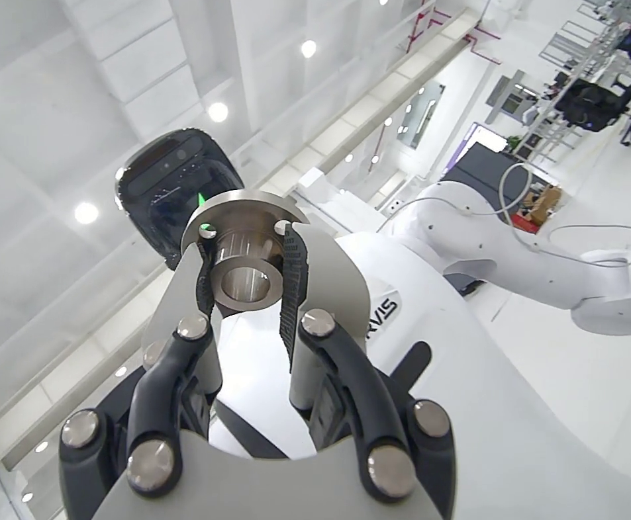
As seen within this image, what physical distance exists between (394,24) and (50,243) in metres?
6.719

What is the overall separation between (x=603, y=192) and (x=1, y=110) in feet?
19.402

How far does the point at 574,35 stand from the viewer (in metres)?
4.804

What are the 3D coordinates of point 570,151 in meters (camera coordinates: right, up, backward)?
(3.907, 1.670, -5.038)

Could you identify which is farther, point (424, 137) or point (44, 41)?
point (424, 137)

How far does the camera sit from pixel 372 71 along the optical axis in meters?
6.041

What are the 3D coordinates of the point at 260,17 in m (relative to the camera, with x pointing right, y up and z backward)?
(-0.711, 3.107, -3.807)

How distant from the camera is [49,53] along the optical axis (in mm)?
2491

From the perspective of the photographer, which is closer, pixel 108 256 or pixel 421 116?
pixel 108 256

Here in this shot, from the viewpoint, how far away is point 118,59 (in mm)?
2935

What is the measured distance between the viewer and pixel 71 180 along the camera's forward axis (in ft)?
10.743

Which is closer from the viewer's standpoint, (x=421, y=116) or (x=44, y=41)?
(x=44, y=41)

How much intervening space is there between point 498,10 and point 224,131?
5.304 metres

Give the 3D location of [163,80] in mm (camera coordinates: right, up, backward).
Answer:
(-1799, 2119, -3429)

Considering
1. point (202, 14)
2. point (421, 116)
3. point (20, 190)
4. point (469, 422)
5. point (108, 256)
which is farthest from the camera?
point (421, 116)

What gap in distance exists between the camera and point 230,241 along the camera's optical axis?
0.123 metres

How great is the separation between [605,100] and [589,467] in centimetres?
442.4

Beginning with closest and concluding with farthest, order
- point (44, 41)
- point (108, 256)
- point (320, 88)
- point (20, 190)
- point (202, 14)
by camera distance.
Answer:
point (44, 41), point (20, 190), point (202, 14), point (108, 256), point (320, 88)

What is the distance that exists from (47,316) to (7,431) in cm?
160.0

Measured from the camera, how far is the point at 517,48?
5643 millimetres

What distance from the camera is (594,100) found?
3.349m

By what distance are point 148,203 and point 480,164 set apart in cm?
532.0

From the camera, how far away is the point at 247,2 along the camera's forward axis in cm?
354.2
